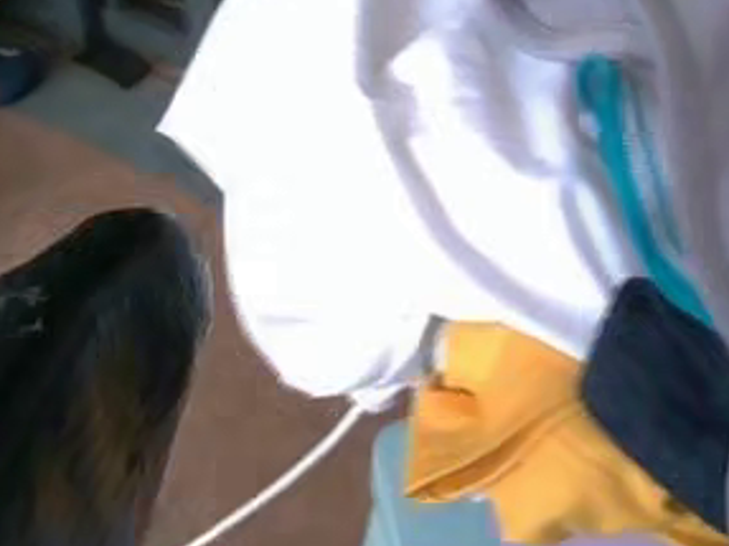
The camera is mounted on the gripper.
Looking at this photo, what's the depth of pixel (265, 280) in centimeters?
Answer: 36.3
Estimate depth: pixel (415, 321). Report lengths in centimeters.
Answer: 31.3
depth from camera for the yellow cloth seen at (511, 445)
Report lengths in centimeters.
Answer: 28.3
